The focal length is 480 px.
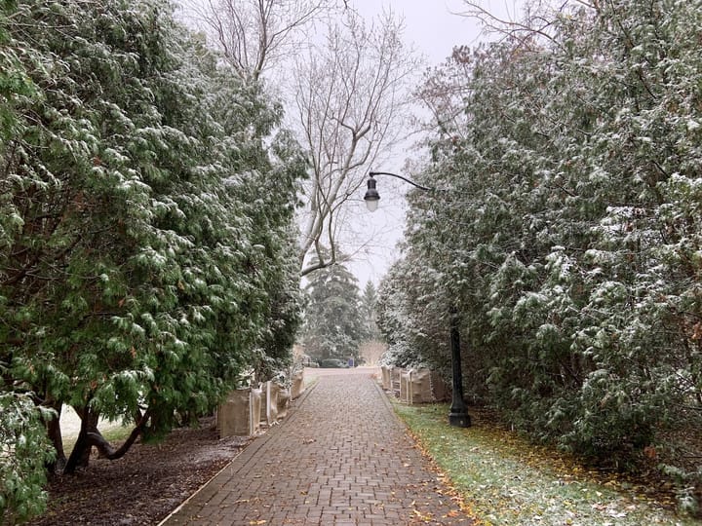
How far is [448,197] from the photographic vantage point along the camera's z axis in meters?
9.01

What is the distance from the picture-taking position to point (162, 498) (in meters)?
6.09

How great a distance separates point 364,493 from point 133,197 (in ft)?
14.0

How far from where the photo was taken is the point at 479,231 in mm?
7973

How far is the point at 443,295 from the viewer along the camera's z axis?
31.8 ft

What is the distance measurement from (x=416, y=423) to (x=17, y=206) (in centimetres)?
909

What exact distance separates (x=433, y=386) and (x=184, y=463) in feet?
28.8

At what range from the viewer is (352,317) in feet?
144

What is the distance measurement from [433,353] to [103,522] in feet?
30.8

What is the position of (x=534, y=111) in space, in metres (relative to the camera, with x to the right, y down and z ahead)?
(2.93, -2.42, 7.63)

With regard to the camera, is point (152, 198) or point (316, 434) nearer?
point (152, 198)

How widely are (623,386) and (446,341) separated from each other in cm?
756

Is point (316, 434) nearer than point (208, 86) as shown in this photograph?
No

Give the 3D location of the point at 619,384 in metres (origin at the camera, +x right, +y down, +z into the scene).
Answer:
(2.86, 1.29, 5.09)

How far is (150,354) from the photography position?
450 centimetres

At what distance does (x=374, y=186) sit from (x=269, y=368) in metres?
6.10

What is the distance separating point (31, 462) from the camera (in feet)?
10.6

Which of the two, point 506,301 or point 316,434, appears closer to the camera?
point 506,301

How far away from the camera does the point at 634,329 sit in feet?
15.4

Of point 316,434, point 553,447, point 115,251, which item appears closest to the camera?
point 115,251

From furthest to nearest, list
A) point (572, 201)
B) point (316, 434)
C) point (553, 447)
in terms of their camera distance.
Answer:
point (316, 434), point (553, 447), point (572, 201)

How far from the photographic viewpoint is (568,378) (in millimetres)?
7473

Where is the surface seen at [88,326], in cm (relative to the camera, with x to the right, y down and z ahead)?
(-251, 61, 457)
